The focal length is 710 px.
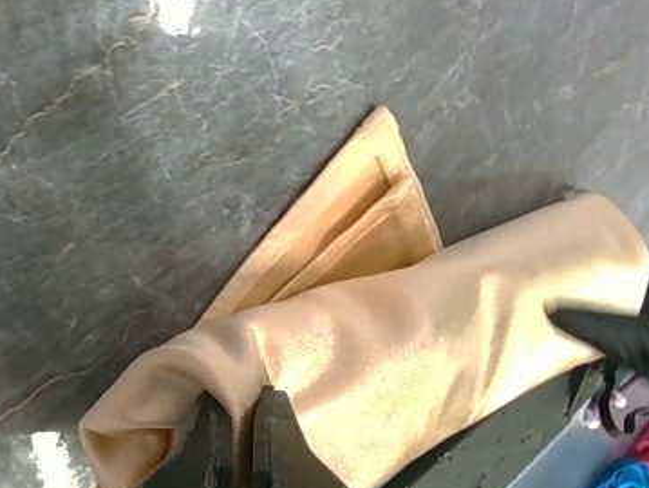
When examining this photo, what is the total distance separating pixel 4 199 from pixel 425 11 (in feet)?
0.368

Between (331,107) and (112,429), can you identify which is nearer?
(112,429)

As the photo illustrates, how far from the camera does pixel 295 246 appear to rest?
0.181 m

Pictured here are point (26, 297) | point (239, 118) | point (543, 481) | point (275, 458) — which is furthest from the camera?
point (543, 481)

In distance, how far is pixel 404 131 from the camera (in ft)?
0.643

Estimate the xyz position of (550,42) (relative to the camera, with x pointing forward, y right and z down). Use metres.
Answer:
(0.237, 0.070, -0.063)

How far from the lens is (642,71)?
1.014 feet

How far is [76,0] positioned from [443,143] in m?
0.128

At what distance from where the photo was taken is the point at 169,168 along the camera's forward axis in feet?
0.457

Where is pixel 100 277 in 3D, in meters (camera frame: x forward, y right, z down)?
(0.138, -0.045, 0.007)

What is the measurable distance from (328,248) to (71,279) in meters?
0.077

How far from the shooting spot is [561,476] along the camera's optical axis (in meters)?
0.626

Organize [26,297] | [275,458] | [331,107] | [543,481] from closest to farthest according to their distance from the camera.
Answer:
[275,458]
[26,297]
[331,107]
[543,481]

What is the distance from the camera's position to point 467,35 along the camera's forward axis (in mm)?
198

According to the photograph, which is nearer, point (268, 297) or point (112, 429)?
point (112, 429)

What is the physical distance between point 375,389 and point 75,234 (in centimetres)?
8.3

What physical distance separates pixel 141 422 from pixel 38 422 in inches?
0.94

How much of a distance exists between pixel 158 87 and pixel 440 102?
0.318 feet

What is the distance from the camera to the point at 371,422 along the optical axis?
0.578ft

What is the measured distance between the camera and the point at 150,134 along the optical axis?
0.435 feet

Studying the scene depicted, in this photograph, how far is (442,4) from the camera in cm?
18.3

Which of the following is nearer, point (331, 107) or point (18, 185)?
point (18, 185)

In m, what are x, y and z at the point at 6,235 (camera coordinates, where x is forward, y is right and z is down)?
(0.118, -0.055, -0.002)
